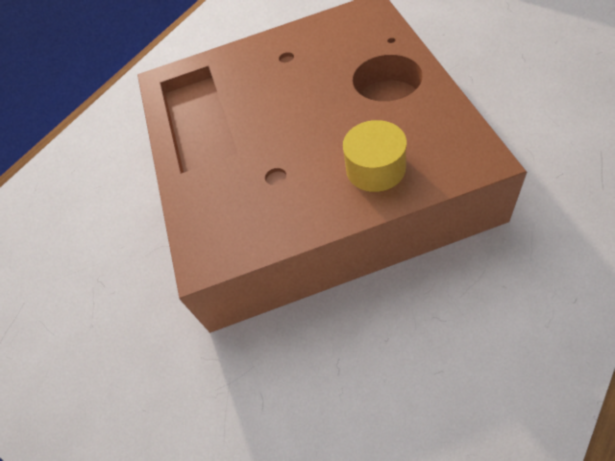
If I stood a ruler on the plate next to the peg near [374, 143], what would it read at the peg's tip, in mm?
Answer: Roughly 18 millimetres.
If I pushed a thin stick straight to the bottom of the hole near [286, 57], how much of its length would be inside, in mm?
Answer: Roughly 3 millimetres.
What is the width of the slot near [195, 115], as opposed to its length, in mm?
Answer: Roughly 32 millimetres.
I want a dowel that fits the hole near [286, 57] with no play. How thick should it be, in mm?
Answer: Roughly 10 millimetres.
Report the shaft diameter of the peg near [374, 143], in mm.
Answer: Roughly 29 millimetres.
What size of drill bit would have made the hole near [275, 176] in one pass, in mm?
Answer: Roughly 11 millimetres.
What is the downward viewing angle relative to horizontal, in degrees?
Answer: Roughly 56 deg.
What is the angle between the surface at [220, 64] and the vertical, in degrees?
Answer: Roughly 90 deg.
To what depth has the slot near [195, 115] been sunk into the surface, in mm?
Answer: Roughly 9 millimetres.
